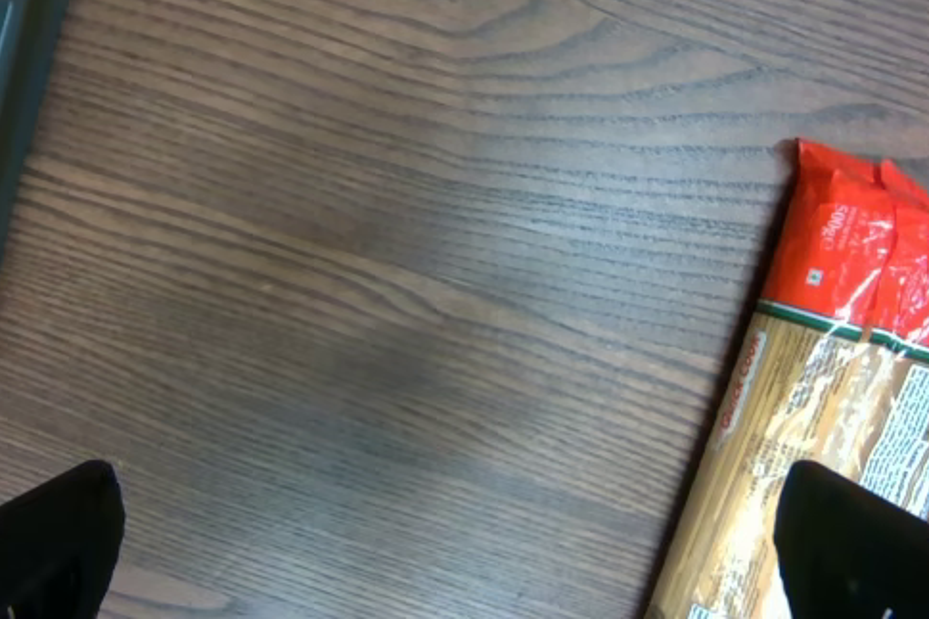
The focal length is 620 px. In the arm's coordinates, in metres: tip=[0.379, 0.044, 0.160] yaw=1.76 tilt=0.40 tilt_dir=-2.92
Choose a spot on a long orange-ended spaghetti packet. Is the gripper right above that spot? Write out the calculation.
Long orange-ended spaghetti packet: pixel (872, 328)
Where the gripper would land: (441, 333)
Gap right in the image ≈ 0.156 m
Gap up in the image ≈ 0.009 m
Image right, in the arm's axes = (cos(yaw), sin(yaw)) = (cos(1.76), sin(1.76)) = (-0.188, 0.982)
Image up, in the arm's axes = (-sin(yaw), cos(yaw)) = (-0.982, -0.188)
Move = gap right · image right + gap up · image up = 0.156 · (-0.188, 0.982) + 0.009 · (-0.982, -0.188) = (-0.038, 0.151) m
New position = tip + move = (0.379, 0.044) + (-0.038, 0.151) = (0.341, 0.195) m
Length of the move = √((-0.038)² + 0.151²) = 0.156 m
Lined up (within 0.02 m)? 0.156 ≥ 0.02, so no
